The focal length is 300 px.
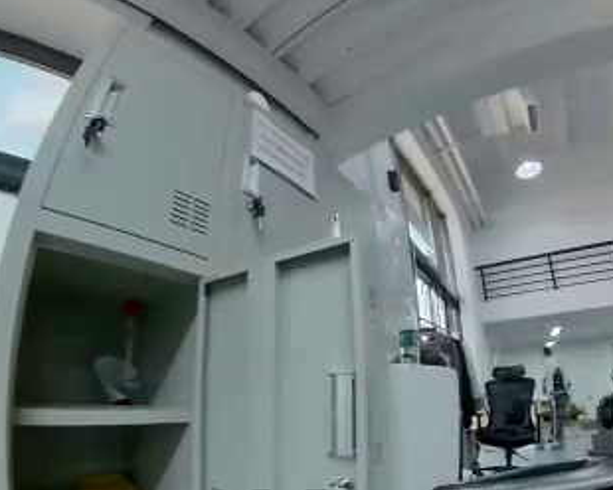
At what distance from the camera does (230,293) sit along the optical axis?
1.373ft

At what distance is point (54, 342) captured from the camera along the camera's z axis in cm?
47.5

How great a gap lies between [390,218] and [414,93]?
2.868ft

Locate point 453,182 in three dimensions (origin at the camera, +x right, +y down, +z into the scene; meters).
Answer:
(2.878, -1.338, 5.930)

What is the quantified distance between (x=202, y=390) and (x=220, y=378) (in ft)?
0.109

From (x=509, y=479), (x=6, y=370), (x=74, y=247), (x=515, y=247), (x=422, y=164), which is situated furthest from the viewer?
(x=515, y=247)

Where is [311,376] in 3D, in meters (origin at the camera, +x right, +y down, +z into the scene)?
(0.007, 0.142, 0.305)

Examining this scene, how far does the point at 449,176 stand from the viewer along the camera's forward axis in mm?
5797

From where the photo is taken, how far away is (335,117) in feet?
6.463

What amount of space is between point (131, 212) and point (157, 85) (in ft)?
0.884

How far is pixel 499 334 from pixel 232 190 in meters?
6.684

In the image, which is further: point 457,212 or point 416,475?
point 457,212

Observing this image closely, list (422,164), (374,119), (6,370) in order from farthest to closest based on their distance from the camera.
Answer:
(422,164) → (374,119) → (6,370)

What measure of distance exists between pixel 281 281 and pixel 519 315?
6.773 m

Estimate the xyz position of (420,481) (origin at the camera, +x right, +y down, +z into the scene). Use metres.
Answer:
(0.383, 0.702, 0.708)

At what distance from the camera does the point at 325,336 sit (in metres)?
0.318

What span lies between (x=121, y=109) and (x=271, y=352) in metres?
0.441

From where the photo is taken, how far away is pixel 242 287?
0.409 metres

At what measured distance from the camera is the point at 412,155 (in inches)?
198.89

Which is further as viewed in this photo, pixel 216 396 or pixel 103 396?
pixel 103 396

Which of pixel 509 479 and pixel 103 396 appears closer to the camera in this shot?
pixel 509 479

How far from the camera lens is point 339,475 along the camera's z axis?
9.29 inches

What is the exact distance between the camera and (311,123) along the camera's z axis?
1.857m
